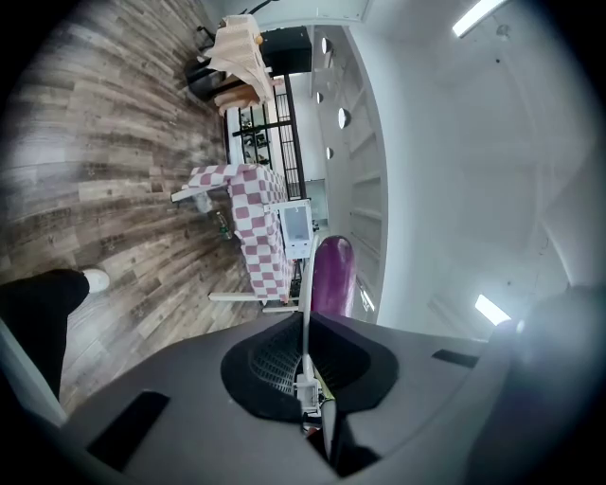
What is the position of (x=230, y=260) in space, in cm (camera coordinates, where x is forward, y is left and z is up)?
(162.0, 88.5, -23.0)

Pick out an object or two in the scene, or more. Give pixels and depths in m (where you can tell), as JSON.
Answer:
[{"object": "plate", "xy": [306, 276]}, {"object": "eggplant", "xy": [334, 274], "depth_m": 0.135}, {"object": "white shoe", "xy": [94, 279]}, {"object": "checkered table", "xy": [251, 233], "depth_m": 0.867}]

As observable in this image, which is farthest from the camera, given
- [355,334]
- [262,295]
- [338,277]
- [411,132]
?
[411,132]

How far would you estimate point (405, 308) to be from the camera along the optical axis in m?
2.446

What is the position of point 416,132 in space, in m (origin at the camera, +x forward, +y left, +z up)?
(1.507, -1.704, 1.653)

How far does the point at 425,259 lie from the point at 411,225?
768 millimetres

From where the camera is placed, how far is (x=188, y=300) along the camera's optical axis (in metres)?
0.905

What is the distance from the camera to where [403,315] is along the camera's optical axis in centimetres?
251.4

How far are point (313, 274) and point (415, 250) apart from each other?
2692 millimetres

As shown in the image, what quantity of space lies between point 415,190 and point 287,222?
201.6cm

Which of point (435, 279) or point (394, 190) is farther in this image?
point (435, 279)

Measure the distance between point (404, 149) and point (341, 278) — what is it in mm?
2466

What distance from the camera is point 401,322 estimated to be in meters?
2.580

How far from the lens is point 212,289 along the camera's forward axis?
1.220 meters

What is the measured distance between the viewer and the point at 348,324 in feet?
0.269

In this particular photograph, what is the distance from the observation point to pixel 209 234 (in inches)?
50.69

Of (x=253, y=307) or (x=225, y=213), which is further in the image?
(x=253, y=307)

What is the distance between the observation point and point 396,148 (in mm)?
1607
